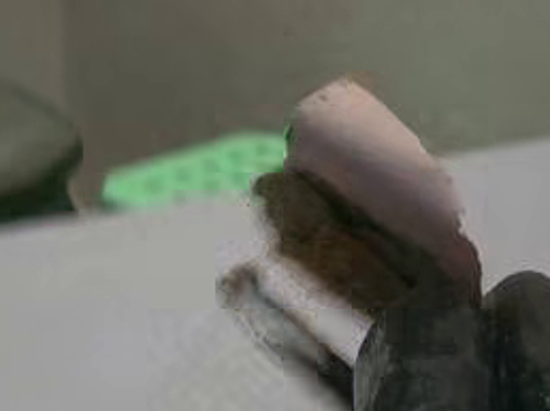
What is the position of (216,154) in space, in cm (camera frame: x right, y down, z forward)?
(-6.1, -5.6, 97.9)

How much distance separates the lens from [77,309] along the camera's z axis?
37.9 centimetres

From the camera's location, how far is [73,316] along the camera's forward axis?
0.37 m

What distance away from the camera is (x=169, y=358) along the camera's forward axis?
0.35m

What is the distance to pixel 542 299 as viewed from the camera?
3.32 inches

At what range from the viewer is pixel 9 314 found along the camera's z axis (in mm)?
372

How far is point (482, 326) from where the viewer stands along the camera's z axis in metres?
0.08

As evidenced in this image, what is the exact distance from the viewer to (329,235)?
10.9 cm

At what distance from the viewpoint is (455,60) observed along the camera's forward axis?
95.5 cm

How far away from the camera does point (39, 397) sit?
0.32 meters
